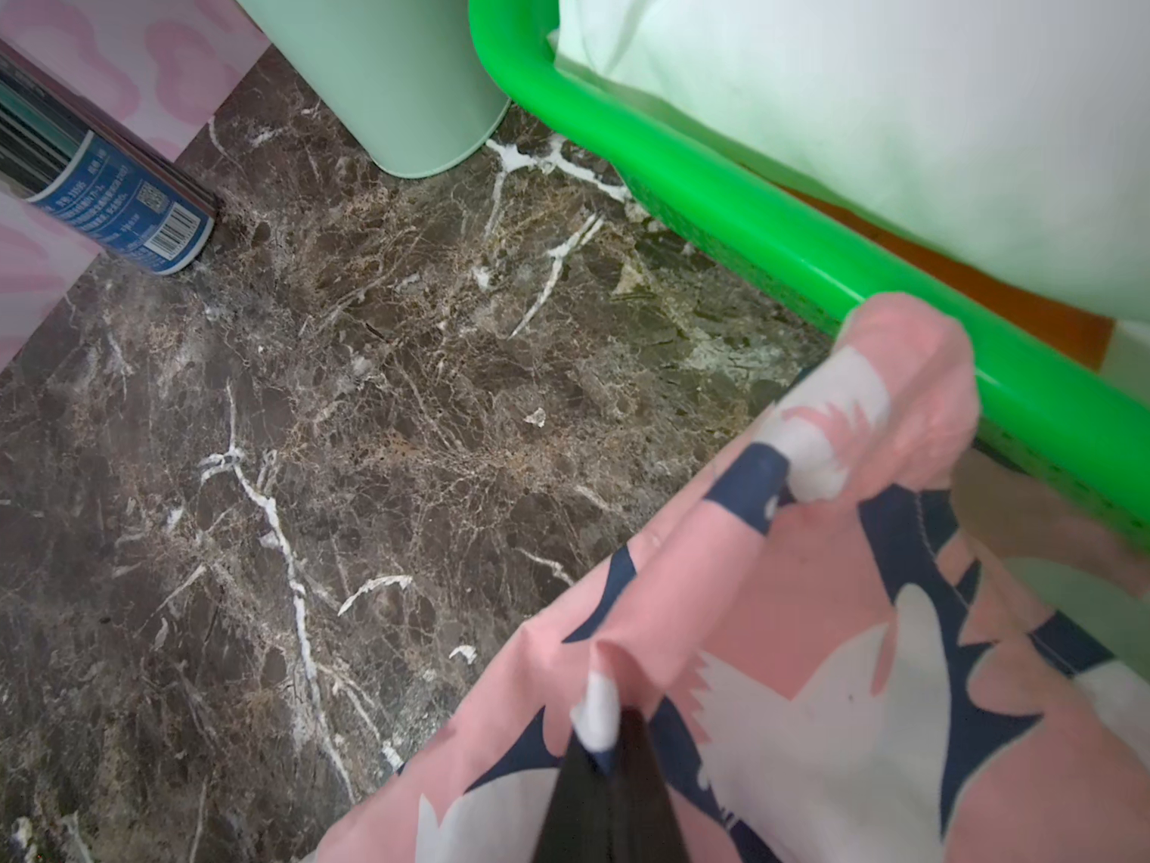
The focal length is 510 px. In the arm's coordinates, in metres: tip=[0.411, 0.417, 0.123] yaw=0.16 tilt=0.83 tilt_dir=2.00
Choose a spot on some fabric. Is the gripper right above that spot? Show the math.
Fabric: at (1071, 143)
Spot straight below the gripper: (681, 693)
Error right in the image ≈ 0.092 m
Error up in the image ≈ 0.102 m
Image right, in the arm's axes = (cos(yaw), sin(yaw)) = (cos(0.16), sin(0.16)) = (0.987, 0.159)
Image up, in the arm's axes = (-sin(yaw), cos(yaw)) = (-0.159, 0.987)
Move = error right · image right + error up · image up = 0.092 · (0.987, 0.159) + 0.102 · (-0.159, 0.987) = (0.075, 0.115) m
New position = tip + move = (0.411, 0.417) + (0.075, 0.115) = (0.486, 0.532) m
Distance to move = √(0.075² + 0.115²) = 0.137 m
Lined up (within 0.02 m)? 0.137 ≥ 0.02, so no
